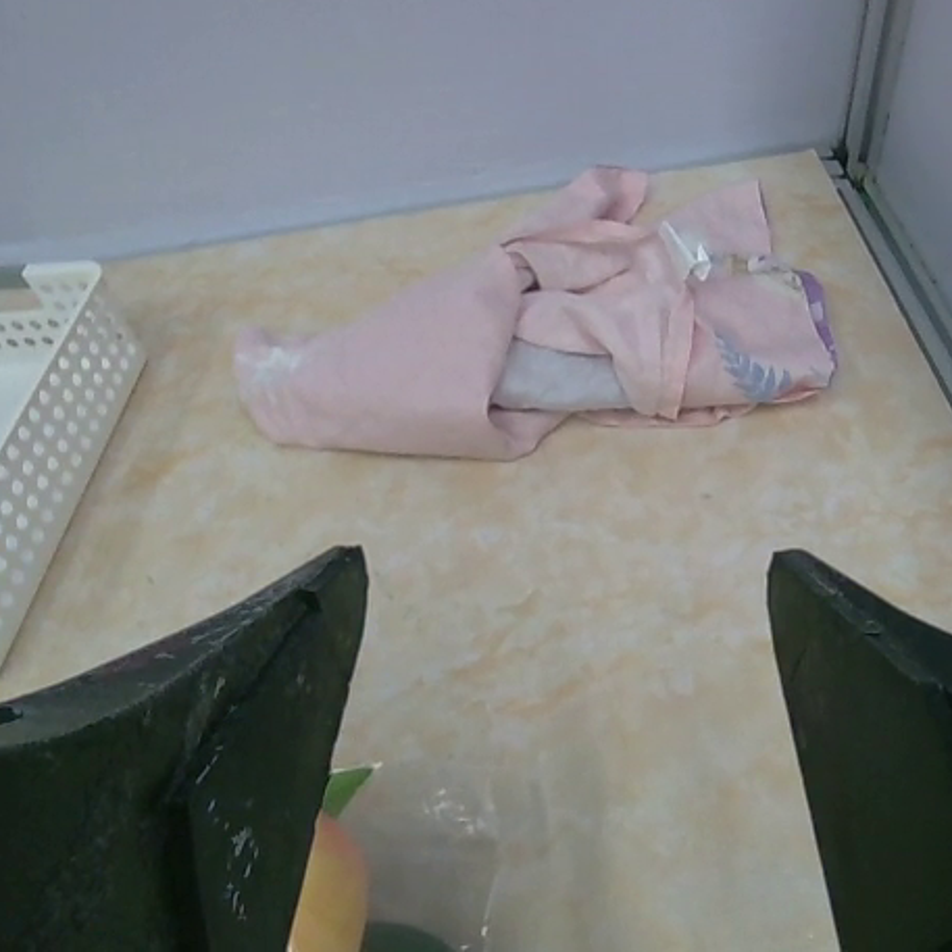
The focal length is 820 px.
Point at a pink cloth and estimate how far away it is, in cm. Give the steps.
Position in the image: (578, 280)
Endpoints: (236, 372), (766, 275)
Size in the image = √((766 − 236)² + (372 − 275)²) = 539 px
Physical size ≈ 37.9 cm
Depth = focal length × physical size / size in the image = 820 × 37.9 / 539 = 57.7 cm
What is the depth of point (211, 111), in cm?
65.5
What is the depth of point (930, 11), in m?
0.585
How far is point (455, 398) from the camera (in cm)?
50.0
